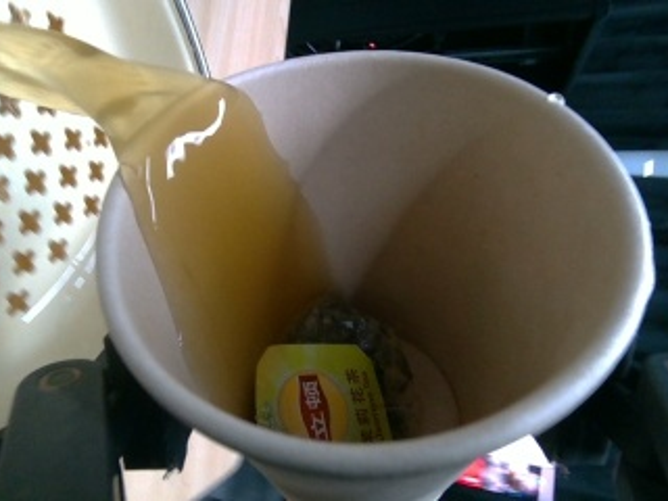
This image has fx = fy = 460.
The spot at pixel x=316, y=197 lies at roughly 124 millimetres from the camera.
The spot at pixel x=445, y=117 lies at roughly 96 millimetres from the camera.
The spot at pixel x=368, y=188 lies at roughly 121 millimetres from the camera.
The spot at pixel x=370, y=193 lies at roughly 123 millimetres from the camera.
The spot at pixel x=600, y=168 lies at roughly 74 millimetres from the camera.
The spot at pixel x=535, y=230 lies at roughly 89 millimetres from the camera.
